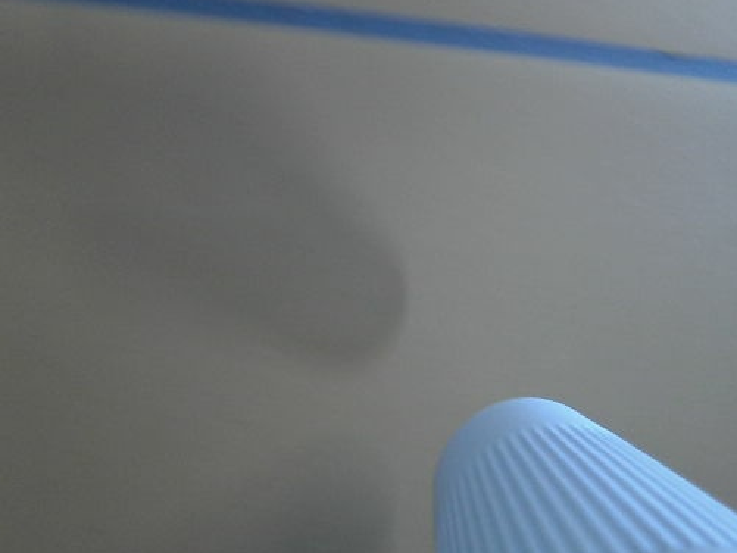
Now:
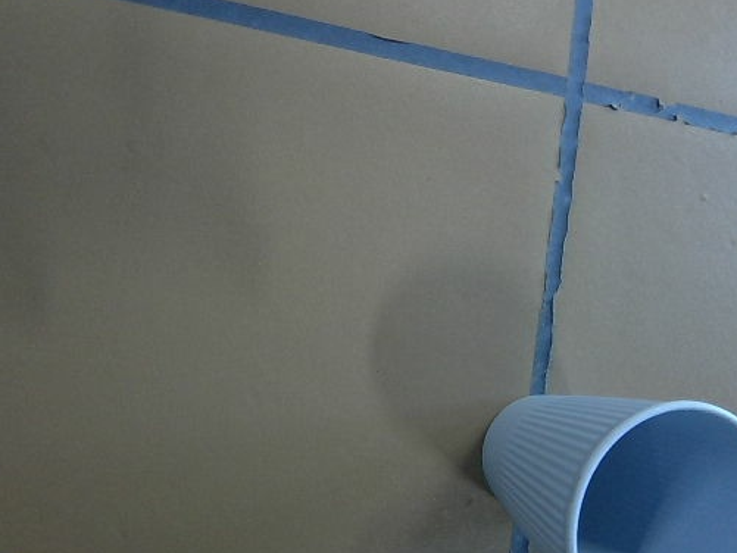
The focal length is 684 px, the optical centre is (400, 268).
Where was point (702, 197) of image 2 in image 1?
out of view
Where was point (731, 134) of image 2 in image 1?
out of view
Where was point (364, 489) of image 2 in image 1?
hidden
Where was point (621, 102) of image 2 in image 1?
out of view
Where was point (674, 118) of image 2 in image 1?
out of view
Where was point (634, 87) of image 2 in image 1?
out of view
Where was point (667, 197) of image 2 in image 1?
out of view
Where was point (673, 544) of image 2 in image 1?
out of view
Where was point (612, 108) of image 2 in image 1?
out of view
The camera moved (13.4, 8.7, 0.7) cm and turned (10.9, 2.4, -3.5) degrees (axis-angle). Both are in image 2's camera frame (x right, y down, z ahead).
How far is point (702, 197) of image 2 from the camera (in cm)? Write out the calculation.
In image 1: out of view, so can't triangulate
Depth by eye ≈ 35.2 cm
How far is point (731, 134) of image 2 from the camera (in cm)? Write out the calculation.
In image 1: out of view, so can't triangulate
Depth by eye ≈ 35.8 cm
